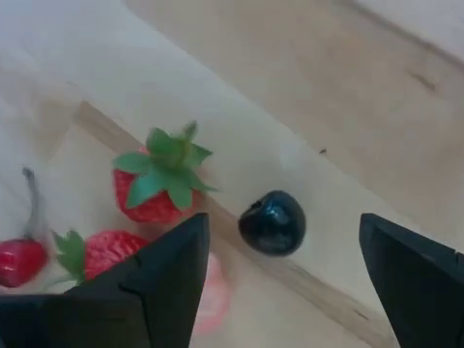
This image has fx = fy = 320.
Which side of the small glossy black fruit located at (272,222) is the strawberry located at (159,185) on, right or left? left
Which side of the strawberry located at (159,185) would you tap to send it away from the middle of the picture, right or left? right
